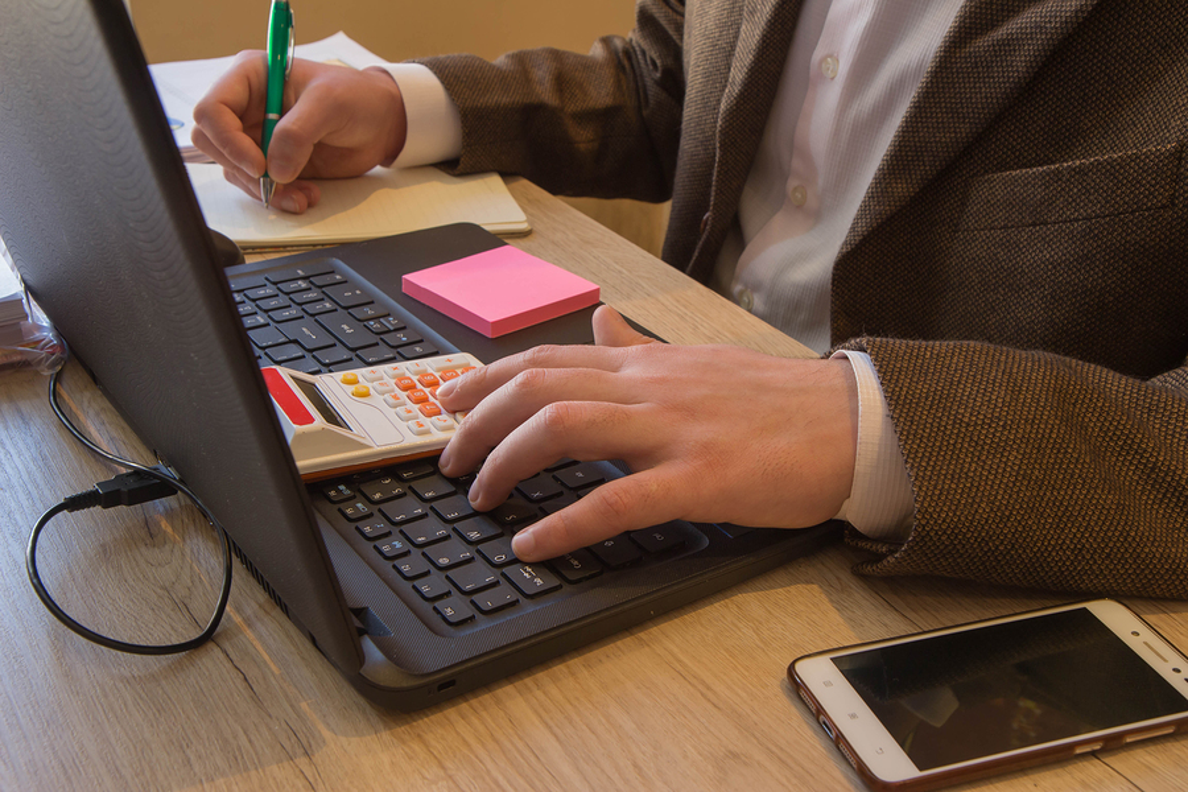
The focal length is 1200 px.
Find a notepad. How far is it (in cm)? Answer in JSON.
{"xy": [361, 206], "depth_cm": 85.8}
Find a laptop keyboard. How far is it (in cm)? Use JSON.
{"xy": [417, 493], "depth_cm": 53.7}
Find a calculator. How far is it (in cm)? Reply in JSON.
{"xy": [366, 413], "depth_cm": 56.5}
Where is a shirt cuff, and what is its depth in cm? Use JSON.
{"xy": [877, 463], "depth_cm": 54.1}
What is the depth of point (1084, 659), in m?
0.491
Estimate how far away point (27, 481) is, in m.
0.560
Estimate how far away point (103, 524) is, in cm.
54.1
